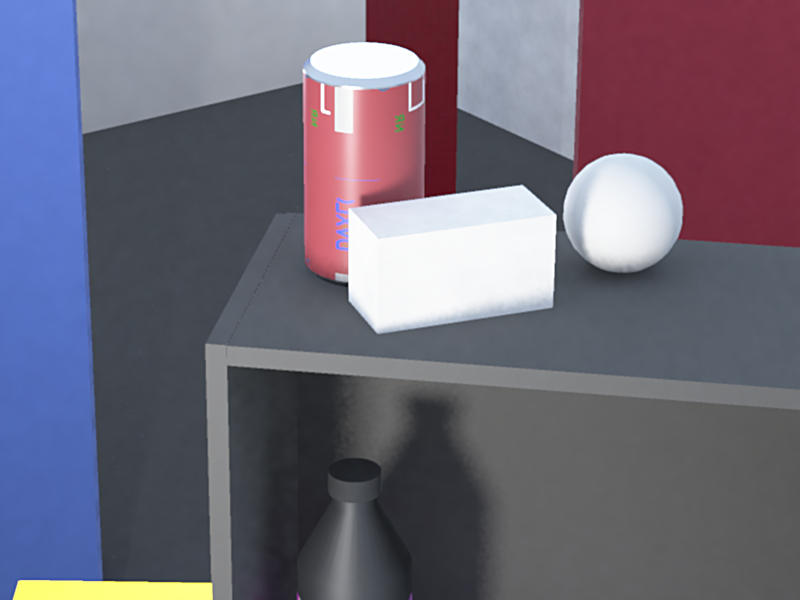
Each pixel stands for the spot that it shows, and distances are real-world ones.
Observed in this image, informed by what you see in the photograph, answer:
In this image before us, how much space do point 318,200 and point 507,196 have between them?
0.103 m

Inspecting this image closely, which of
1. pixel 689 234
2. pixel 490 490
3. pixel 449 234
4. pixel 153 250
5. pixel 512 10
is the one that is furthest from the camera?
pixel 512 10

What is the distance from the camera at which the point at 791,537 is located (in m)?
1.544

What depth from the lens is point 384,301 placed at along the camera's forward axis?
135.5 centimetres

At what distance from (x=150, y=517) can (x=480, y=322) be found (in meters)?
2.843

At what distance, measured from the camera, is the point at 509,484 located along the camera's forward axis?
1560 millimetres

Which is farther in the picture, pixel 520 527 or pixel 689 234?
pixel 689 234

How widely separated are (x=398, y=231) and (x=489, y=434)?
0.778ft

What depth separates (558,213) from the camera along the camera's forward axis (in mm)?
5363

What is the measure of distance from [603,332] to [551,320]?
31 millimetres

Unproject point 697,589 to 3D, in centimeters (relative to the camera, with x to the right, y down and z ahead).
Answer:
(18.1, 17.6, 156.9)

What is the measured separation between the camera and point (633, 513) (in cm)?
155.5

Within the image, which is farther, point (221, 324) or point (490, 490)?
point (490, 490)

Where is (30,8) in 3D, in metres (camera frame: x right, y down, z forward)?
(-0.472, -0.373, 3.293)

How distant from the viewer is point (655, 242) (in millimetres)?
1407

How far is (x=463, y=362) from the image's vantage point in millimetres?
1330

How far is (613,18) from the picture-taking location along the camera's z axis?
468.6 cm
